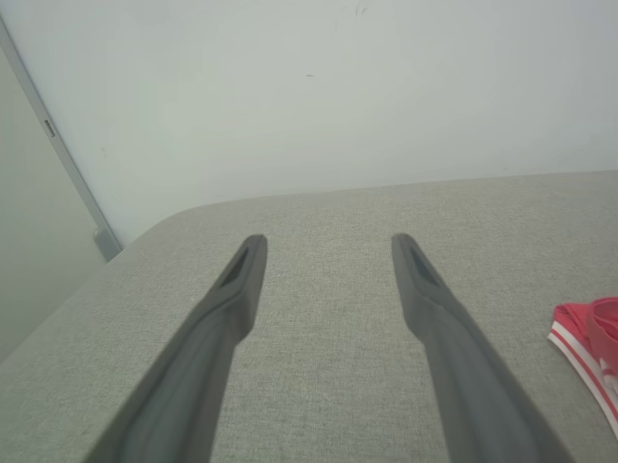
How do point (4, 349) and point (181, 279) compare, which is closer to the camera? point (181, 279)
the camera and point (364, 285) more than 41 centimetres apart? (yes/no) no
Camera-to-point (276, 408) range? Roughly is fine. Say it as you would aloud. twenty-one centimetres
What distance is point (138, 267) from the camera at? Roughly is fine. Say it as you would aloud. forty-two centimetres
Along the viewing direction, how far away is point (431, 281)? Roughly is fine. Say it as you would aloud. eight centimetres
